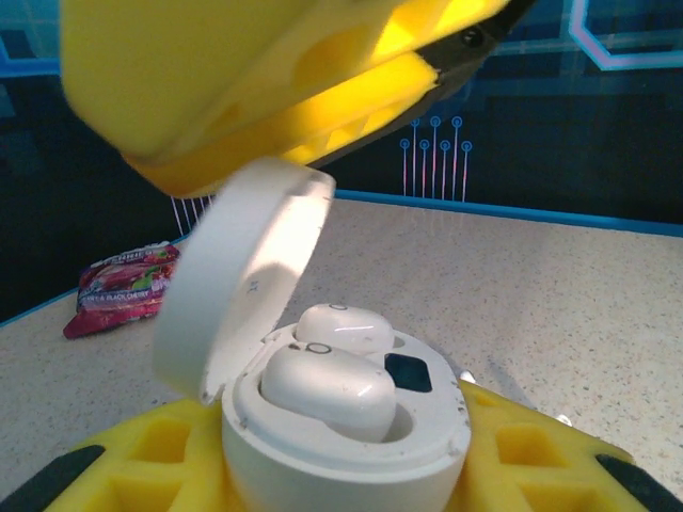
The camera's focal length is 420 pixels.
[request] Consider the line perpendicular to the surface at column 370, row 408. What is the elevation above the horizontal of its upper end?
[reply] 38 deg.
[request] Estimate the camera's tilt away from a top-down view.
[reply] 65 deg.
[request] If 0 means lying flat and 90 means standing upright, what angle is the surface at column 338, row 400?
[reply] 32 deg.
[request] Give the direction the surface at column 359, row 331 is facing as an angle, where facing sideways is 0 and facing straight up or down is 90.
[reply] 54 deg.
